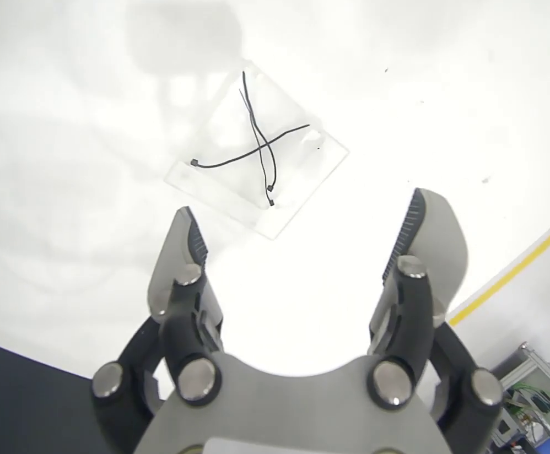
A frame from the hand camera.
Question: the depth at the table at (67, 105) (inches)?
Answer: 6.6 inches

Question: From this vantage point, how far off is pixel (60, 187) (inches)?
Answer: 7.8 inches

Question: distance camera pixel (516, 222)
In inches, please.
Answer: 12.8 inches

Question: How far from pixel (60, 187) is the table at (67, 105) (inches)?
Answer: 2.5 inches

